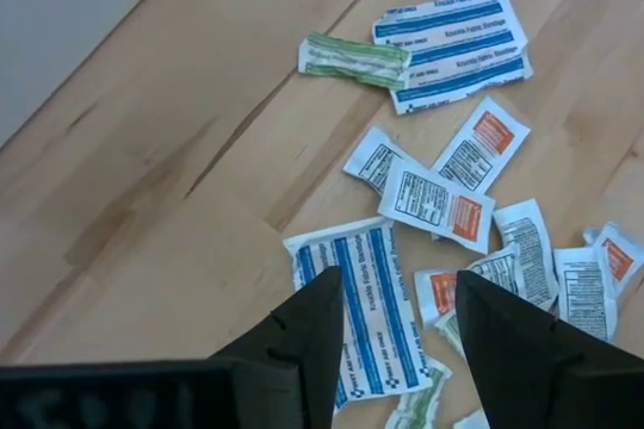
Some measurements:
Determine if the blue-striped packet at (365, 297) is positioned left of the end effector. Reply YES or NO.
YES.

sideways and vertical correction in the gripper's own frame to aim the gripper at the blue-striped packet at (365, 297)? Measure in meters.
Left by 0.012 m, down by 0.044 m.

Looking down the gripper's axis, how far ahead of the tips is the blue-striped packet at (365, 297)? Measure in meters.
0.066 m.

